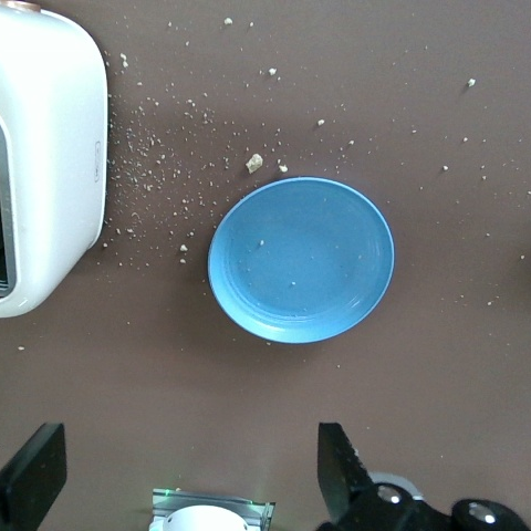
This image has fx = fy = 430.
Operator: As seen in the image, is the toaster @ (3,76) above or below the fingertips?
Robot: In the image, the toaster @ (3,76) is above the fingertips.
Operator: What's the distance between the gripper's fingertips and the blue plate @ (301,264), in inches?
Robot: Close to 13 in.
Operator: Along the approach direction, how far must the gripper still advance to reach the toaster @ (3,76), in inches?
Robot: 4 in or so.
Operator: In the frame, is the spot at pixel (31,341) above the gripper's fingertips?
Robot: Yes.
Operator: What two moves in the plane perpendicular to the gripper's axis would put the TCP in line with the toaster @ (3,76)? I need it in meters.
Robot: It's 0.12 m to the left and 0.17 m up in the gripper's frame.
